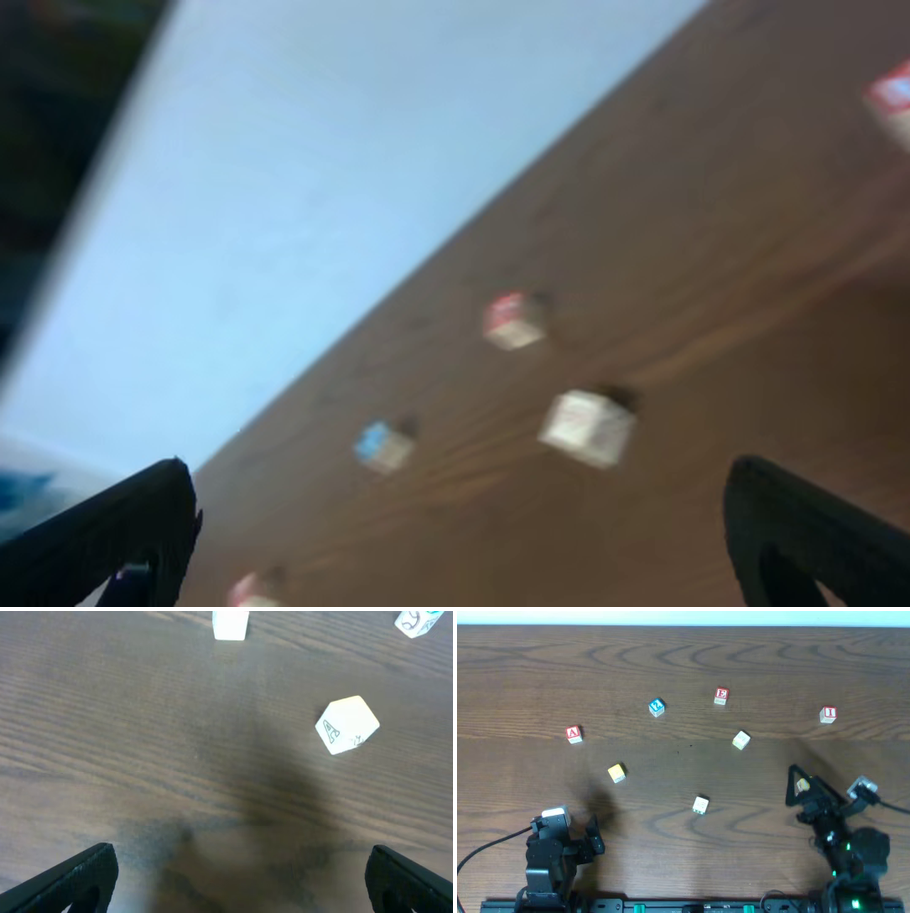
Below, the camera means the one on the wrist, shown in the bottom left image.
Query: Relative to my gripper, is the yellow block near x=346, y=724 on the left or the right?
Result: Going by the photo, right.
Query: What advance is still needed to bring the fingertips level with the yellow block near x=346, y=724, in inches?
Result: Roughly 4.6 in ahead of the tips.
